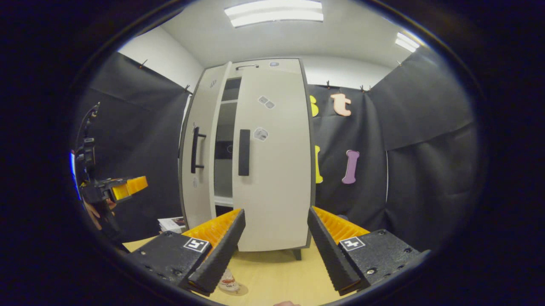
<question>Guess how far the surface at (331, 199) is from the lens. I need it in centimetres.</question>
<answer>94.7cm.</answer>
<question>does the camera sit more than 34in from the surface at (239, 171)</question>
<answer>no</answer>
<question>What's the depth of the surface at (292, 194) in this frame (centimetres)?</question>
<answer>Roughly 42.2cm from the viewpoint.</answer>
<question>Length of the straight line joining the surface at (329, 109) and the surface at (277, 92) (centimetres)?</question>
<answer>The distance is about 70.6cm.</answer>
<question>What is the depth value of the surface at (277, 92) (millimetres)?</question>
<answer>Its depth is about 449mm.</answer>
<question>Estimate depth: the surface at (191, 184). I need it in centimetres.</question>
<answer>It's about 42.6cm away.</answer>
